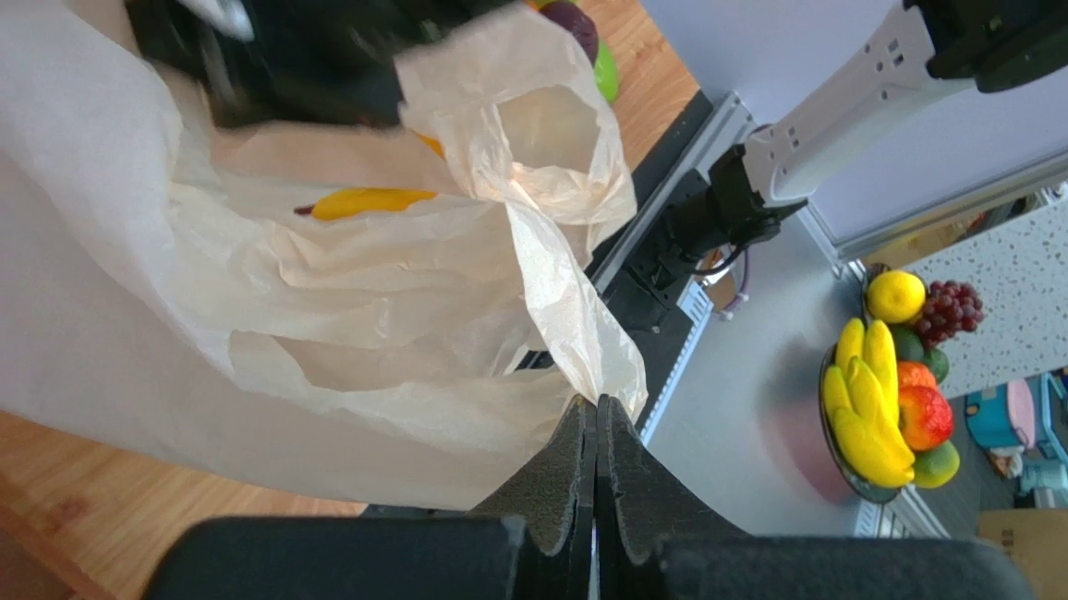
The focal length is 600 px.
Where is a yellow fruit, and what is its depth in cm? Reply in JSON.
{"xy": [897, 292], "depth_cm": 86.0}
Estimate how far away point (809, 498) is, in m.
0.69
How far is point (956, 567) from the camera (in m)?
0.03
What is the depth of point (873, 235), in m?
0.88
